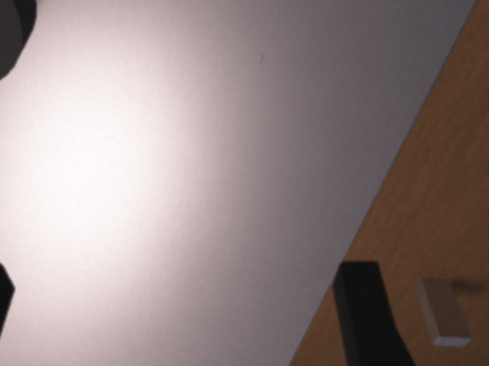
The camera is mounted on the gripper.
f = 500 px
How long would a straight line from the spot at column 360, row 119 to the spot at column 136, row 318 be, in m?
0.201 m.
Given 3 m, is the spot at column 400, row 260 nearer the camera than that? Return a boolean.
True
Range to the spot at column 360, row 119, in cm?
21.4 cm.
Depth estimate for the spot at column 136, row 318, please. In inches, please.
12.8 in.
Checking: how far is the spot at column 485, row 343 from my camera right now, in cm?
233.8 cm.
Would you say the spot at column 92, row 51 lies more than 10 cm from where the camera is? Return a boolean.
True
